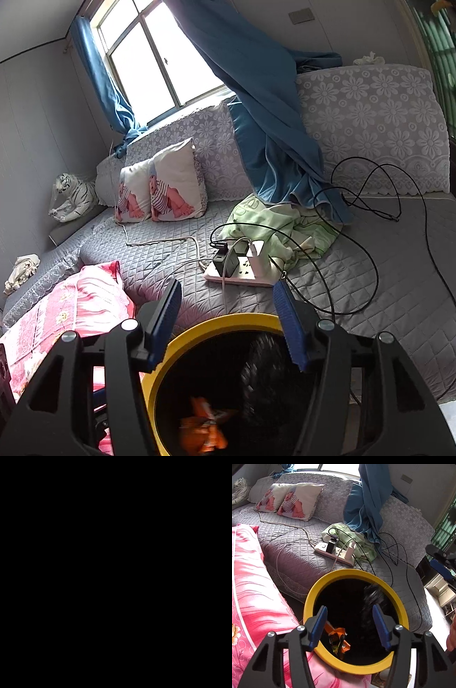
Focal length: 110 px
farther from viewpoint pixel (x=387, y=529) vs pixel (x=301, y=548) = pixel (x=387, y=529)
foreground pick, pixel (x=262, y=592) vs pixel (x=331, y=667) = pixel (x=331, y=667)
pixel (x=382, y=662) distance to camera (cm) = 15.4
pixel (x=308, y=627) z distance from camera (cm) = 8.1
pixel (x=412, y=595) camera range (cm) = 50.2
est. distance pixel (x=412, y=595) to pixel (x=301, y=548) (cm) = 63.3
